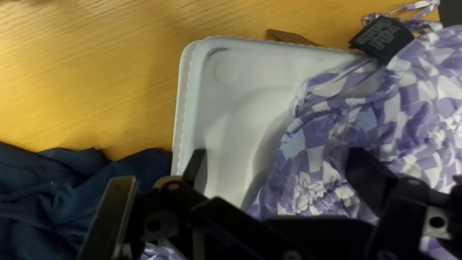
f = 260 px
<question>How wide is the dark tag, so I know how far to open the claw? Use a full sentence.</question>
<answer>The real width of the dark tag is roughly 2.2 cm.</answer>
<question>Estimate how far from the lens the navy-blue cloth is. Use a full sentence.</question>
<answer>Relative to the camera, the navy-blue cloth sits at a depth of 27.9 cm.</answer>
